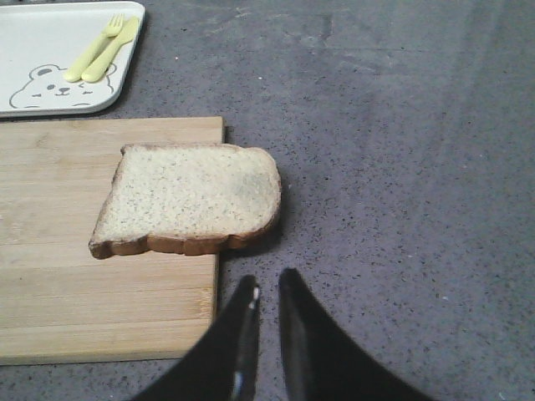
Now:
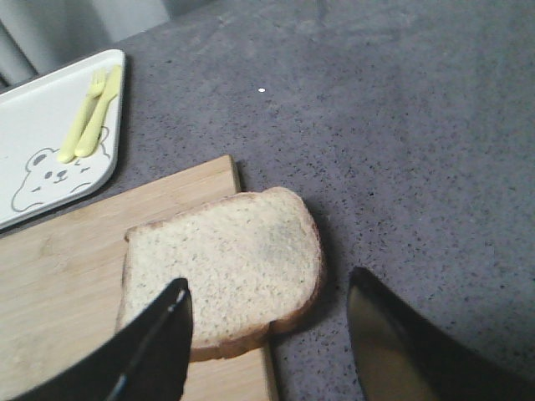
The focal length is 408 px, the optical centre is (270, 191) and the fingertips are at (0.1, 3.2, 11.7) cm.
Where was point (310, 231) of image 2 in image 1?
[275, 185]
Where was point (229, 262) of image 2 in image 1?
[206, 189]
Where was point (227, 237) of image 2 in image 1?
[209, 172]
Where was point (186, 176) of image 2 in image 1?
[181, 122]
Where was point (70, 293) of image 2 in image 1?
[59, 181]
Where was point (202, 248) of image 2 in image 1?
[187, 174]
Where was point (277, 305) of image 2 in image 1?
[238, 226]
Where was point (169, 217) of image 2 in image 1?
[163, 145]
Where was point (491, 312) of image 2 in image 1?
[386, 275]
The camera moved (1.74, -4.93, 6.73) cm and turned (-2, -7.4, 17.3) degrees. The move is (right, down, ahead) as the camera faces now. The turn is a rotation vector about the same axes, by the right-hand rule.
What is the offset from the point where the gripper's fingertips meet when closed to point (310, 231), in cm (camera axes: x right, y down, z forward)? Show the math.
In image 1: (275, 185)
Lens distortion: small
With the camera's turn undone = (275, 185) rotated by (2, 7.4, -17.3) degrees = (323, 162)
Disparity in y = 162 - 231 = -69 px
Pixels from centre = 162 - 191 = -29 px
Depth = (focal length · move down - pixels from centre · move ahead) / disparity = (408 · (-4.93) - (-29) · 6.73) / (-69) = (-2011.44 - (-195.17)) / (-69) = -1816.27 / (-69) = 26.3 cm
Right of the camera = (x - centre x) · depth / focal length = (310 - 270) · 26.3 / 408 = 2.6 cm
Down from the camera = (y - centre y) · depth / focal length = (231 - 191) · 26.3 / 408 = 2.6 cm
Offset = (right, down, depth) - fingertips = (2.6, 2.6, 26.3) - (0.1, 3.2, 11.7) = (2.5, -0.6, 14.6) cm
Between the fingers? no
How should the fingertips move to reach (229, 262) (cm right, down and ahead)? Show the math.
In image 1: (206, 189)
Lens distortion: small
With the camera's turn undone = (206, 189) rotated by (2, 7.4, -17.3) degrees = (259, 186)
Disparity in y = 186 - 262 = -76 px
Pixels from centre = 186 - 191 = -5 px
Depth = (focal length · move down - pixels from centre · move ahead) / disparity = (408 · (-4.93) - (-5) · 6.73) / (-76) = (-2011.44 - (-33.65)) / (-76) = -1977.79 / (-76) = 26.0 cm
Right of the camera = (x - centre x) · depth / focal length = (229 - 270) · 26.0 / 408 = -2.6 cm
Down from the camera = (y - centre y) · depth / focal length = (262 - 191) · 26.0 / 408 = 4.5 cm
Offset = (right, down, depth) - fingertips = (-2.6, 4.5, 26.0) - (0.1, 3.2, 11.7) = (-2.7, 1.3, 14.3) cm
Between the fingers? no
